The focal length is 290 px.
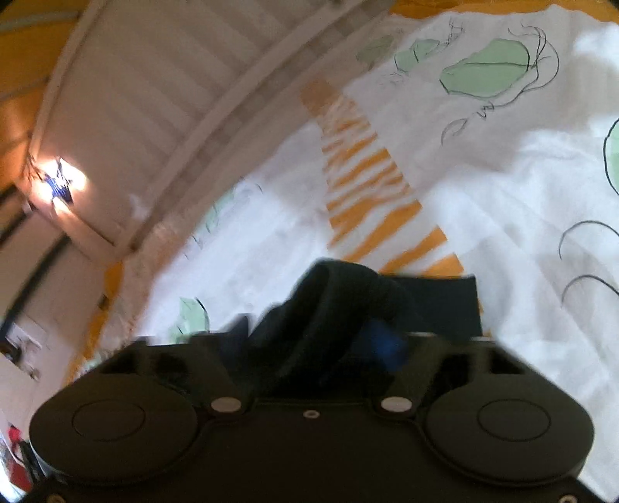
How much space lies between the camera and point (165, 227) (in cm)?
108.3

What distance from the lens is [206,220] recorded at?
78.0 cm

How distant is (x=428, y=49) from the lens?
0.38 meters

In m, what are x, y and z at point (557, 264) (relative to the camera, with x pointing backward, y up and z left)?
(-0.109, -0.003, -0.122)

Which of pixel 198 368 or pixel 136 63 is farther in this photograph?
pixel 136 63

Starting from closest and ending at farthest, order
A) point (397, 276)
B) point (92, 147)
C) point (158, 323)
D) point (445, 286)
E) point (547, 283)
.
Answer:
1. point (547, 283)
2. point (445, 286)
3. point (397, 276)
4. point (158, 323)
5. point (92, 147)

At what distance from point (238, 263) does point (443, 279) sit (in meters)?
0.35

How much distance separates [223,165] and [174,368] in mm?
1006

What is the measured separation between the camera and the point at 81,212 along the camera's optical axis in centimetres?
111.5

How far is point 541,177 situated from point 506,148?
0.05m

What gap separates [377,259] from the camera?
0.22m

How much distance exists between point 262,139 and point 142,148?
1.885 ft

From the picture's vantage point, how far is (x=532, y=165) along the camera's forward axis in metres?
0.14

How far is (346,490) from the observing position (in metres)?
0.04

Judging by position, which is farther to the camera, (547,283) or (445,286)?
(445,286)

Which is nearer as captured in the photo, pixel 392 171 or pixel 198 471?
pixel 198 471

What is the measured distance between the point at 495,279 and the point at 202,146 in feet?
3.50

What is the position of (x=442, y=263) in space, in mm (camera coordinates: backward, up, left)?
(-174, -4, -81)

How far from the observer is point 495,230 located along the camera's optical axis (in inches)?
5.88

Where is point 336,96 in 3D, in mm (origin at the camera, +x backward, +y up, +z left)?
(-593, 373, -47)

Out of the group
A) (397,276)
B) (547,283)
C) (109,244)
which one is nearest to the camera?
(547,283)

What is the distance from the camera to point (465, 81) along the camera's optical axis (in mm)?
253

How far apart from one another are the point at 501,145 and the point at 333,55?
31.38 inches
